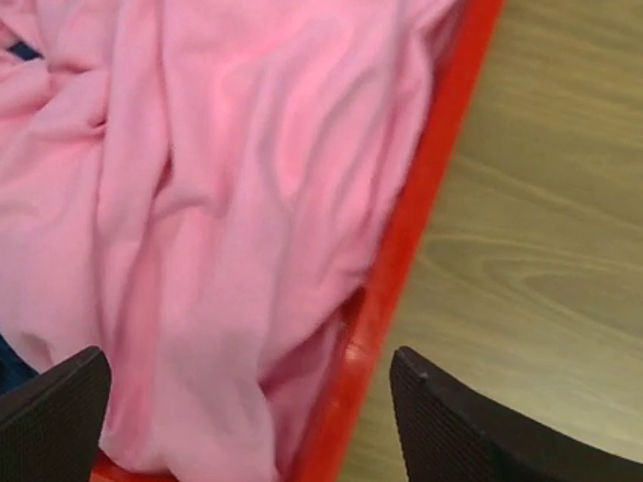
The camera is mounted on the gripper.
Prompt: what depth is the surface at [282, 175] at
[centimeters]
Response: 23.1 cm

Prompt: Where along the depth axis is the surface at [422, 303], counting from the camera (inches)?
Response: 12.7 in

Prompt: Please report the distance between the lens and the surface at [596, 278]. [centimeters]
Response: 32.9 cm

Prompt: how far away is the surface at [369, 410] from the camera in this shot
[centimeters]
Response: 30.9 cm

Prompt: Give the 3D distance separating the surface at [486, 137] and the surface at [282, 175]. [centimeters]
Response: 15.8 cm

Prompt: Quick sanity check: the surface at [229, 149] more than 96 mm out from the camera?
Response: Yep

